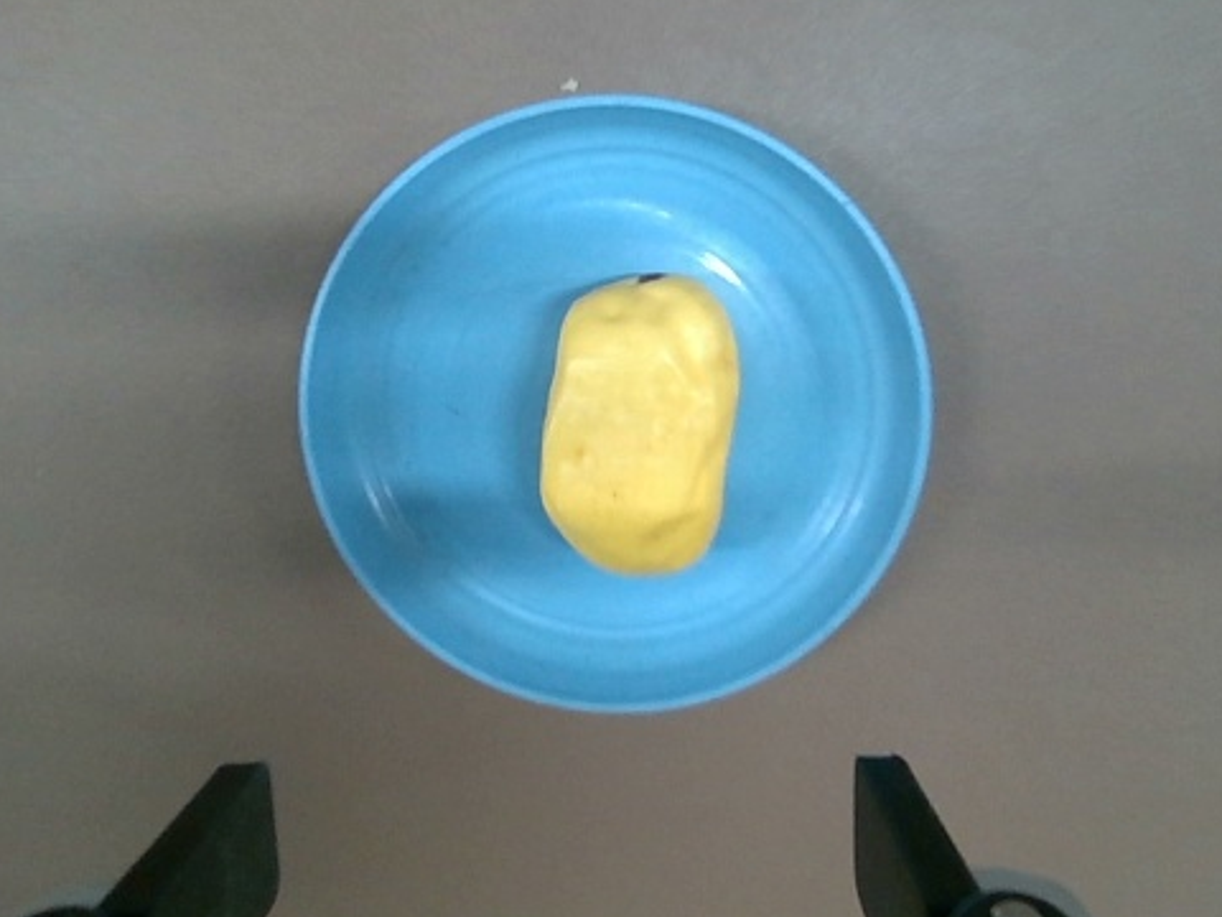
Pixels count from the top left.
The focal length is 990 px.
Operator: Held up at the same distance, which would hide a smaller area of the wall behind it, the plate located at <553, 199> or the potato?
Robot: the potato
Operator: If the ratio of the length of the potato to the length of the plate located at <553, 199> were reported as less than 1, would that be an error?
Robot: no
